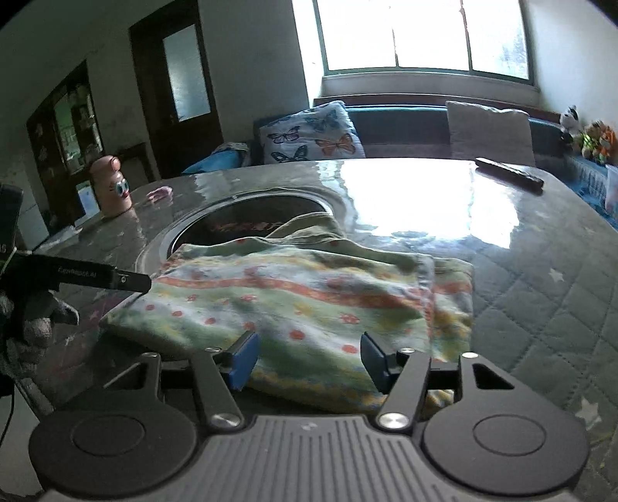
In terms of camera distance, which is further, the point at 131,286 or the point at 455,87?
the point at 455,87

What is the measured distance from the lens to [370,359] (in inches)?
4.45

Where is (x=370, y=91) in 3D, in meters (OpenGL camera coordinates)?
(0.554, 1.581, -2.195)

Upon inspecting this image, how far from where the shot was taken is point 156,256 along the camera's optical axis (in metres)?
0.38

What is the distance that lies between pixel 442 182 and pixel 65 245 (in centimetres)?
85.5

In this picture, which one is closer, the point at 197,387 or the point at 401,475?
the point at 401,475

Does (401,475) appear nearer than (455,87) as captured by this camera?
Yes

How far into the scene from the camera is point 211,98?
2018mm

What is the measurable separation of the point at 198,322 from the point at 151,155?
2.97m

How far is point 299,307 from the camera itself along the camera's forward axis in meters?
0.21

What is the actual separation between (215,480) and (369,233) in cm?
31.5

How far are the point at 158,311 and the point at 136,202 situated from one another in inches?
23.29

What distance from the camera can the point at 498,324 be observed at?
19.0 cm

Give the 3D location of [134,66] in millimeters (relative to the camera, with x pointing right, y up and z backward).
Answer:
(-1725, 1974, -1910)

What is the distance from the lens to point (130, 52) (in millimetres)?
1819

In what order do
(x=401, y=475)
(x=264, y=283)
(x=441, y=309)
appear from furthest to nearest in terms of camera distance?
(x=264, y=283) → (x=441, y=309) → (x=401, y=475)

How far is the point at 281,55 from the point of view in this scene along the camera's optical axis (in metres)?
1.71

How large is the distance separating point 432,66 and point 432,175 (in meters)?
2.46

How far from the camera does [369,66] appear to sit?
7.218 ft

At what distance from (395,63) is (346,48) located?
1.593ft

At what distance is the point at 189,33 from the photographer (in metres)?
1.90

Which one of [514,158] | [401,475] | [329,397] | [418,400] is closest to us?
[401,475]

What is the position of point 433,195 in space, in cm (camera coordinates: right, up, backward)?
(19.7, 11.4, -41.8)
